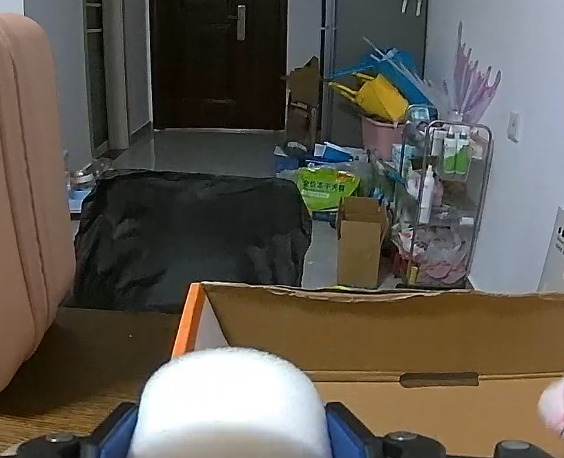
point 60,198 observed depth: 0.334 m
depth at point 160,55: 4.327 m
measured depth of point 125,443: 0.112 m
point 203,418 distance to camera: 0.114 m
